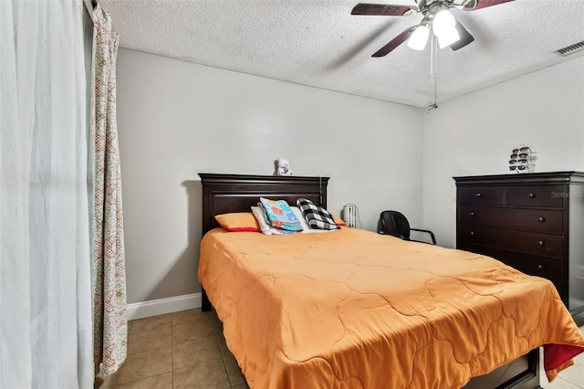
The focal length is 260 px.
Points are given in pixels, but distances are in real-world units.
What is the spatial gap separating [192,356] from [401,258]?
1550 millimetres

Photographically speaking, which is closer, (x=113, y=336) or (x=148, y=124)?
(x=113, y=336)

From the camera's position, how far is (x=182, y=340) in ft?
6.47

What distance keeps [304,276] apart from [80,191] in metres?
1.01

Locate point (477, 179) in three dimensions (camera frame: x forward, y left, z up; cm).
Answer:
(277, -201, 16)

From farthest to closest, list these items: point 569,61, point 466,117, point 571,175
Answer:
point 466,117 → point 569,61 → point 571,175

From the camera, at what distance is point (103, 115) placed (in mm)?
1418

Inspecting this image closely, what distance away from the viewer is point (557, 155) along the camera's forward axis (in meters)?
2.61

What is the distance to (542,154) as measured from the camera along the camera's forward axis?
8.89ft

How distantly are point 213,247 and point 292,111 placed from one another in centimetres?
185

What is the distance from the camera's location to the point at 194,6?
5.99ft

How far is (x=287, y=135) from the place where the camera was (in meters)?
3.04

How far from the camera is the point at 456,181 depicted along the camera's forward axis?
9.89 ft

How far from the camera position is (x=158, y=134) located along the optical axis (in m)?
2.44

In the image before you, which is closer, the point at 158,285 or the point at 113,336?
the point at 113,336

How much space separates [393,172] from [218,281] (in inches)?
119

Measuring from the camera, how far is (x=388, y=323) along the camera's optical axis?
886 millimetres

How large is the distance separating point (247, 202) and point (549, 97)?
3.34 m

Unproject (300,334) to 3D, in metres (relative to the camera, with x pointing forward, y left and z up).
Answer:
(0.81, -0.03, -0.44)

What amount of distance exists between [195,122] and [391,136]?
8.83ft

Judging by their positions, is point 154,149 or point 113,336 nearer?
point 113,336

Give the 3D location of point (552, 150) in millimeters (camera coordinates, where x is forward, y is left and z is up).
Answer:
(2643, -2688, 457)

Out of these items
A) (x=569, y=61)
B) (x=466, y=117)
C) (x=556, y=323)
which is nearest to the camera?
(x=556, y=323)
